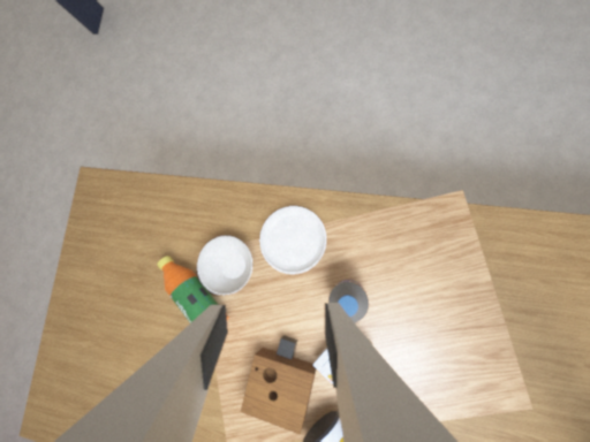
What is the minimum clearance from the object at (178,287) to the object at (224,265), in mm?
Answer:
11 millimetres
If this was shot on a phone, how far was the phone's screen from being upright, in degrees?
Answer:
77 deg
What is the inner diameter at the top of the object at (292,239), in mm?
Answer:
129 millimetres
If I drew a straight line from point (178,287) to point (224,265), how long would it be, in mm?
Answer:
100 millimetres
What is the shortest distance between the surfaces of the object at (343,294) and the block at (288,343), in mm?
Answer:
98 millimetres
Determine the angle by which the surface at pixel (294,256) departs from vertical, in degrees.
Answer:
90 deg
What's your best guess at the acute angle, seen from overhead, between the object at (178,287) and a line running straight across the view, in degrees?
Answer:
47 deg
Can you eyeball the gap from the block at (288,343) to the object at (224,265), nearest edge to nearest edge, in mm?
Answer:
119 millimetres
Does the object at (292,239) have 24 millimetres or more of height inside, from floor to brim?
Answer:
No
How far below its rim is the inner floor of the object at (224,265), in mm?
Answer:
43 millimetres
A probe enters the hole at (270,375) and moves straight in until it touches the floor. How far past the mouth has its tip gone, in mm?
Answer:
26 millimetres
